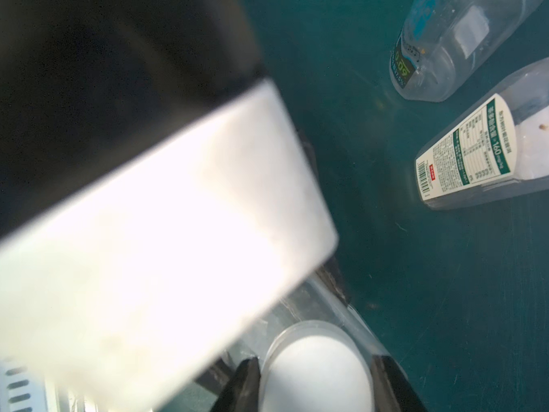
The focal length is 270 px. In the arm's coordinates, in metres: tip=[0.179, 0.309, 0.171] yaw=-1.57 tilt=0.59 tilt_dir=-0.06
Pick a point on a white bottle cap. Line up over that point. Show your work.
White bottle cap: at (317, 405)
Where the gripper would land: (308, 375)
Offset right in the picture ~ 0.002 m
Offset up in the picture ~ -0.005 m
Picture right, in the arm's axes = (cos(yaw), sin(yaw)) = (cos(-1.57), sin(-1.57)) = (0.001, -1.000)
Picture up, in the arm's axes = (-sin(yaw), cos(yaw)) = (1.000, 0.001)
Move = offset right * picture right + offset up * picture up = 0.002 * (0.001, -1.000) + (-0.005) * (1.000, 0.001) = (-0.005, -0.002) m
New position = tip + move = (0.179, 0.309) + (-0.005, -0.002) = (0.174, 0.307) m
Length of the move = sqrt((-0.005)**2 + (-0.002)**2) = 0.005 m
Lined up before the move (within 0.02 m)? 0.005 < 0.02, so yes
